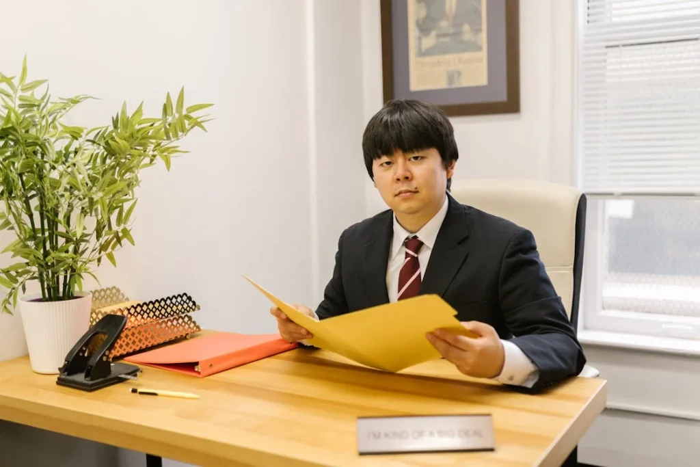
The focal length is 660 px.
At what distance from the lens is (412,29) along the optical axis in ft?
8.40

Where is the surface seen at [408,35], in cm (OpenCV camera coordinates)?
(23, -78, 257)

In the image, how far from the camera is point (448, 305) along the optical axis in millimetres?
883

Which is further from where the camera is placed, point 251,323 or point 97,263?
point 251,323

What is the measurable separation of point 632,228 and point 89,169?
1.87 metres

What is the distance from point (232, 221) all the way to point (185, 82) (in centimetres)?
43

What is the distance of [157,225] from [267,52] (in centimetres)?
74

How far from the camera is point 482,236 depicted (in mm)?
1344

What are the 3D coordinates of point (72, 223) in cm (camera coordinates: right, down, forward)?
(-61, -2, 145)

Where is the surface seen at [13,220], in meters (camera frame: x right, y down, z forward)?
(-0.71, -0.03, 1.39)

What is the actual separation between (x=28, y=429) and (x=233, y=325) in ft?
2.27

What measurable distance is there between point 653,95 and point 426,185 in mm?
1289

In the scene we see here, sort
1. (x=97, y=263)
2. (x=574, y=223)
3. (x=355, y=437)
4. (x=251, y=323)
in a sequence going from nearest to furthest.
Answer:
(x=355, y=437)
(x=97, y=263)
(x=574, y=223)
(x=251, y=323)

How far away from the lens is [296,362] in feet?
4.17

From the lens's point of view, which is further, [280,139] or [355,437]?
[280,139]

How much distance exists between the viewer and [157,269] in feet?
5.69

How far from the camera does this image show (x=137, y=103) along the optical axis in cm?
168

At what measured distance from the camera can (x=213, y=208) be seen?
6.31 feet

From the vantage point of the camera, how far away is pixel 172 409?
103cm

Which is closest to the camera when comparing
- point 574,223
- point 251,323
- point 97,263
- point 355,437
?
point 355,437

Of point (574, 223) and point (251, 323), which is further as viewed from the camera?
point (251, 323)

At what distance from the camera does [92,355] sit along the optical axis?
1204mm

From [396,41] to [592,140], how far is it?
2.77ft
